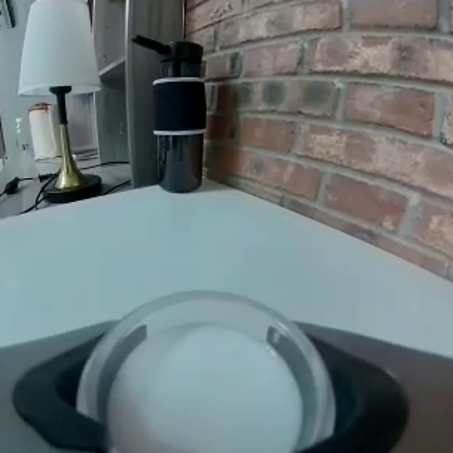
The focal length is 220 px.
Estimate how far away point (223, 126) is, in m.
0.417
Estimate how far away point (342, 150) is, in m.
0.256
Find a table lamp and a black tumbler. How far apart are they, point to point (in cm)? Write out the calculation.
Table lamp: pixel (57, 64), depth ≈ 29.5 cm
Black tumbler: pixel (180, 91), depth ≈ 32.3 cm
Difference across the image ≈ 21.4 cm
Depth difference = 32.3 − 29.5 = 2.8 cm
Distance = √(difference across the image² + depth difference²) = √(21.4² + 2.8²) = 21.6 cm
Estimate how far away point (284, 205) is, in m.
0.350
